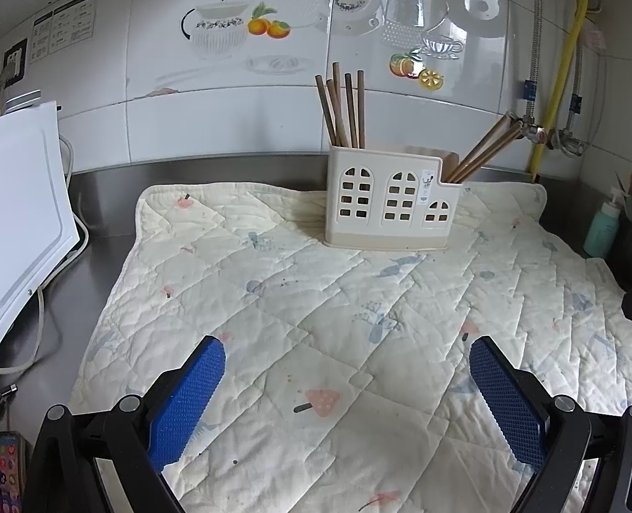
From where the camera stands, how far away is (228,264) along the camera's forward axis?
382mm

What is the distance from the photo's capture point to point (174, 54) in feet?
1.169

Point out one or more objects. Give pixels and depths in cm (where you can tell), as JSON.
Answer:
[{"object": "white appliance", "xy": [3, 220]}, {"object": "quilted mat", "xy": [335, 329], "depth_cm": 29.1}, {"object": "white house-shaped utensil holder", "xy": [391, 199], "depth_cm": 39.3}, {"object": "phone", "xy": [0, 477]}]

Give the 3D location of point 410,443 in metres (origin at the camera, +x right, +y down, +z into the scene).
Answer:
(0.065, 0.137, 0.183)

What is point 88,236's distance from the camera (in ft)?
1.459

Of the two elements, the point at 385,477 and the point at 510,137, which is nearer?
the point at 385,477

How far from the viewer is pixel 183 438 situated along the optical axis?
74 millimetres

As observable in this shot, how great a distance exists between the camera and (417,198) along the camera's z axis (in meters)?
0.393

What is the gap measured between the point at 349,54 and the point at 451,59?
18.1cm

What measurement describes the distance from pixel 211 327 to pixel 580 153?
711 mm

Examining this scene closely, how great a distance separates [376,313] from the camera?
31.1 cm

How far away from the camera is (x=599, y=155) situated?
0.461 metres

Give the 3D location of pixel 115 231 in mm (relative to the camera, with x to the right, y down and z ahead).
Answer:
(-369, -43, 470)

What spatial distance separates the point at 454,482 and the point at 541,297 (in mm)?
294

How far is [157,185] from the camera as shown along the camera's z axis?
0.428 m

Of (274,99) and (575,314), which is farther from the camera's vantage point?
(274,99)

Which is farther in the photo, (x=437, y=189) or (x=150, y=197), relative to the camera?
(x=150, y=197)

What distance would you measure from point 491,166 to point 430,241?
247mm
